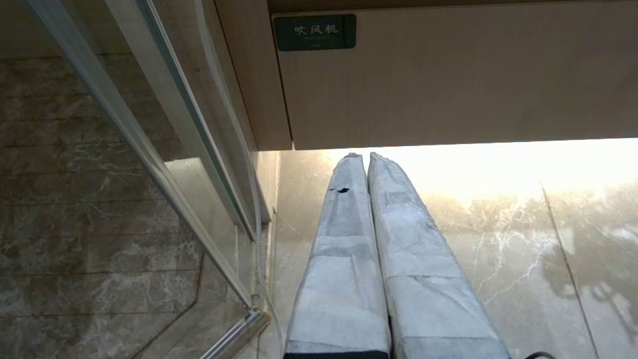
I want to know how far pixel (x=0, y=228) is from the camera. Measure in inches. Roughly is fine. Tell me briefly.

Relative to the camera, pixel (x=0, y=228) sits at a depth of 32 in.

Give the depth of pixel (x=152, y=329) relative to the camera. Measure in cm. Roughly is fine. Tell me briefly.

In camera coordinates, pixel (x=152, y=329) has a depth of 70 cm.

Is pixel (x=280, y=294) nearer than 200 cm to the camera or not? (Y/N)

Y

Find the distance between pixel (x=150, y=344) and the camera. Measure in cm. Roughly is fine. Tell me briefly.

Along the camera's viewing axis, pixel (x=150, y=344) is 69 cm out.

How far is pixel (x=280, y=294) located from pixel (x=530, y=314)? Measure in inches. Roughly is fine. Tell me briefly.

The direct distance between pixel (x=280, y=294) and pixel (x=530, y=314) works out to 17 in.

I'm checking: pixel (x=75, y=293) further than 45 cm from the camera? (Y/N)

Y

